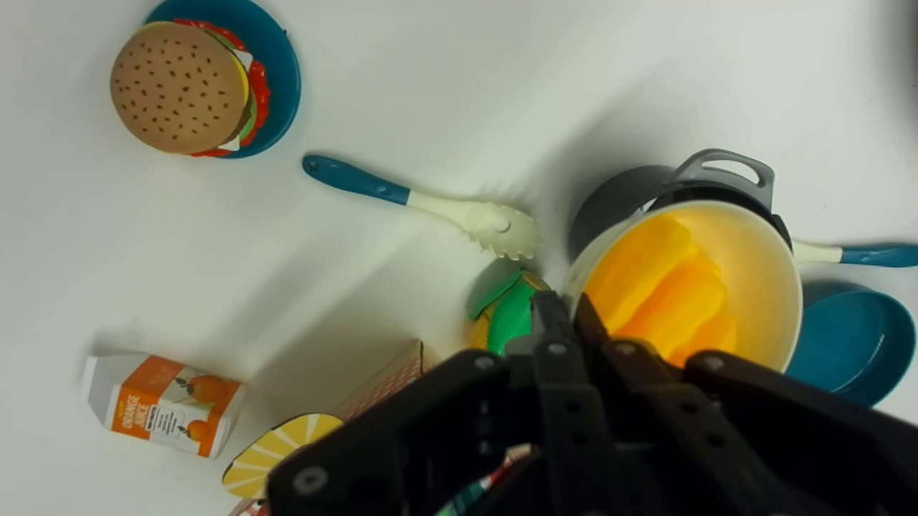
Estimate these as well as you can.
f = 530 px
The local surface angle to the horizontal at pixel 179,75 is 15 degrees.
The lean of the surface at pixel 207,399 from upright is 4 degrees.
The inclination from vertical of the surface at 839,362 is 87 degrees.
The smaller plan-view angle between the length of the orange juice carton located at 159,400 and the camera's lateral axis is 21 degrees.
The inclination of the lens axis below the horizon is 70 degrees.
